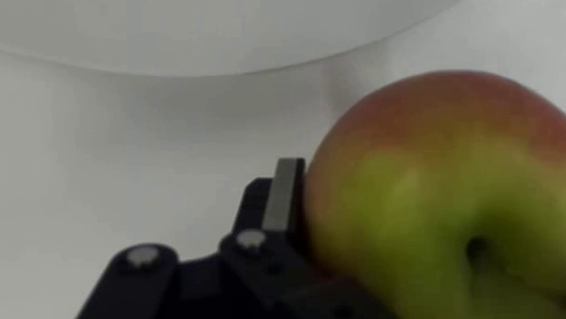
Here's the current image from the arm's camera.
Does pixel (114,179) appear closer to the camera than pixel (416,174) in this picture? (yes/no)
no

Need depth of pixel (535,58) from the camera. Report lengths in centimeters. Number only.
20.7

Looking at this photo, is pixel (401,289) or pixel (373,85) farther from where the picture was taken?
pixel (373,85)

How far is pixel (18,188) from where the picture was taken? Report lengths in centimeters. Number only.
19.1

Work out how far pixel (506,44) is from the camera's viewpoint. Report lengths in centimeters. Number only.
20.4

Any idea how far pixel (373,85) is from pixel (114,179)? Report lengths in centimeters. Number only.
7.9

